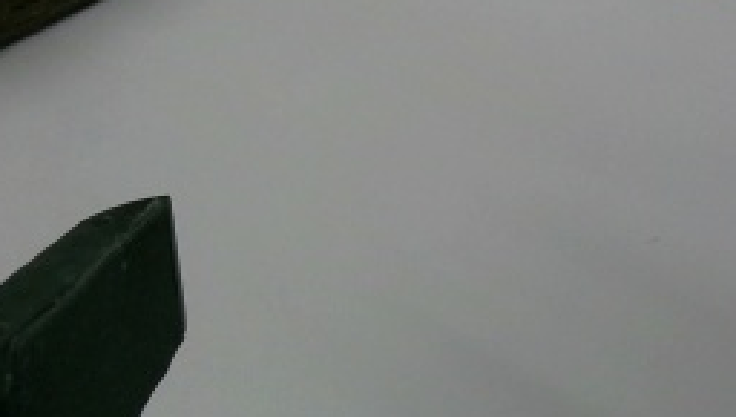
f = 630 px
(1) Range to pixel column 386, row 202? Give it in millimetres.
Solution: Pixel column 386, row 202 sits about 276 millimetres away.
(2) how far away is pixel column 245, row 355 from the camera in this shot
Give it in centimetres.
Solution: About 23.3 centimetres from the camera.
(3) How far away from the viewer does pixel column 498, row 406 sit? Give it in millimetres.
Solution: The camera is 205 millimetres from pixel column 498, row 406.
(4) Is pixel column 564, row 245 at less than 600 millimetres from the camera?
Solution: yes
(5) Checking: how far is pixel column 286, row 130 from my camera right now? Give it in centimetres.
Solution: Around 32.0 centimetres.
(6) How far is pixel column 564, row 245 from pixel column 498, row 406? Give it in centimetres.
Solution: My estimate is 7.4 centimetres.
